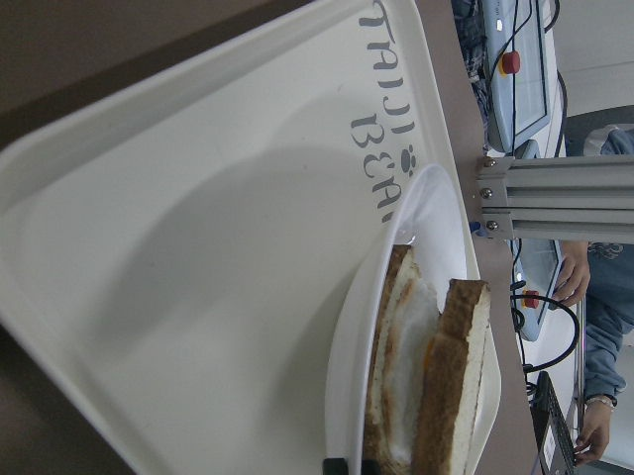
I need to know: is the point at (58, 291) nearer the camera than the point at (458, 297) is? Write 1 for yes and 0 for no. 1
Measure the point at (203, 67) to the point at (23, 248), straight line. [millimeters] 90 millimeters
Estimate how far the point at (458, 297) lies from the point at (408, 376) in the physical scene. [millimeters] 40 millimeters
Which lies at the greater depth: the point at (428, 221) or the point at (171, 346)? the point at (428, 221)
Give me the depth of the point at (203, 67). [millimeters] 176 millimeters
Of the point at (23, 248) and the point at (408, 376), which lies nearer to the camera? the point at (23, 248)
